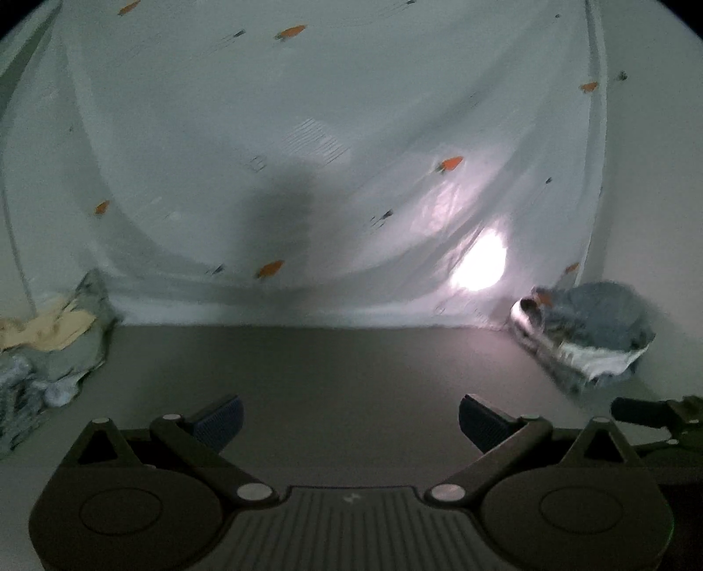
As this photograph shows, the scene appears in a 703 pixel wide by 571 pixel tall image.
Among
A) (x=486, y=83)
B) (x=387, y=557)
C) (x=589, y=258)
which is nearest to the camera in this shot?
(x=387, y=557)

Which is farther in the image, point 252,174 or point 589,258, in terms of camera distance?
point 589,258

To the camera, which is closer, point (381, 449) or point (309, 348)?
point (381, 449)

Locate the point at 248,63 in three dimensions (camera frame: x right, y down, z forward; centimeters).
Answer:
(-23.0, -56.7, 54.5)

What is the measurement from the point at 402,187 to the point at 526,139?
375mm

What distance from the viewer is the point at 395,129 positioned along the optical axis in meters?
0.653

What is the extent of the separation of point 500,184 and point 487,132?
0.450 ft

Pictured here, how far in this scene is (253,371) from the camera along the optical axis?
0.645m

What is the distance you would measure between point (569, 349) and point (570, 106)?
67.7cm

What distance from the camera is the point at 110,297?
735mm

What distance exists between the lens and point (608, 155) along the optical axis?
68.3 centimetres

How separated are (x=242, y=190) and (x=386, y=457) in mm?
620

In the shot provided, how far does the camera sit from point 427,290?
836 millimetres

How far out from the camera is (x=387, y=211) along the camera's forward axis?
0.734 metres

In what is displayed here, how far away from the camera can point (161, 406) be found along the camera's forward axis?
20.31 inches

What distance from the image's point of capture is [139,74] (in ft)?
1.636

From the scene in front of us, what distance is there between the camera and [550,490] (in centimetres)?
5.4

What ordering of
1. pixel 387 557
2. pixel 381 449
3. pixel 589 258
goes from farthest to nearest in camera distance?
pixel 589 258
pixel 381 449
pixel 387 557

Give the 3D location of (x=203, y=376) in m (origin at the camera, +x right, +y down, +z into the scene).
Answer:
(-0.299, 0.117, 0.613)

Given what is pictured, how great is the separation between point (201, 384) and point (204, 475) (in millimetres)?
591

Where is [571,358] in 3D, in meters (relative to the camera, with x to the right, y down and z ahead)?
(0.489, 0.089, 0.612)

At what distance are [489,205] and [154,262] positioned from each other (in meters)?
0.858

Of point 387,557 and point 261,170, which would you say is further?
point 261,170
